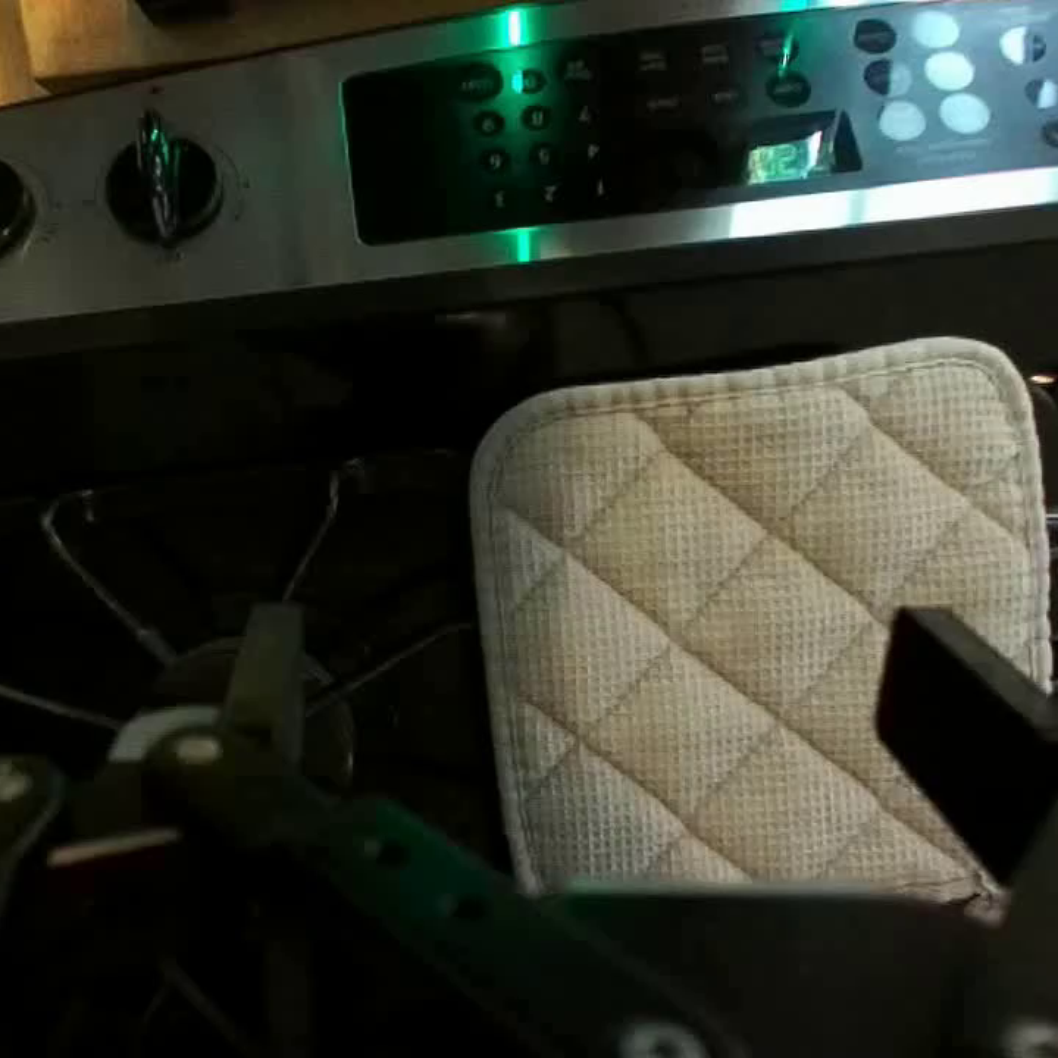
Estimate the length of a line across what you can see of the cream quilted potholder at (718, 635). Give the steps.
Actual size ~ 20.0 cm
Edge pixels: (485, 655), (1047, 609)
Size in the image = sqrt((1047 - 485)**2 + (655 - 609)**2) = 564 px
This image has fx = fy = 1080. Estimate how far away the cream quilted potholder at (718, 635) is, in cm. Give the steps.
Distance = focal length * actual size / size in the image = 1080 * 20.0 / 564 = 38.3 cm
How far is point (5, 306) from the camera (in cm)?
42.3
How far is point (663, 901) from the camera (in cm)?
9.4
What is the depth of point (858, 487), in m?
0.38
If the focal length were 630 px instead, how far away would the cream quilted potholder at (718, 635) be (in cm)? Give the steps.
Distance = focal length * actual size / size in the image = 630 * 20.0 / 564 = 22.3 cm
